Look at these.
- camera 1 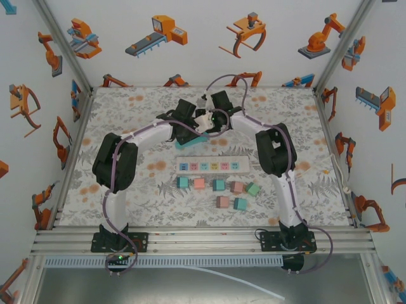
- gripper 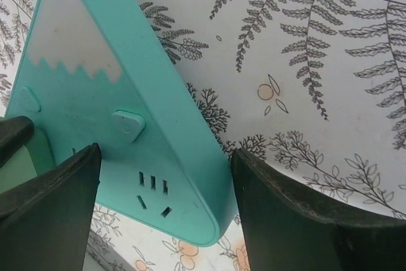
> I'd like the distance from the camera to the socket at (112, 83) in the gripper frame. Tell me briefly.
Measured from the camera, the socket at (112, 83) in the gripper frame is 5.0 inches away.
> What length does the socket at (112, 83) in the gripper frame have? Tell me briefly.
Taking its longest dimension, the socket at (112, 83) in the gripper frame measures about 4.8 inches.
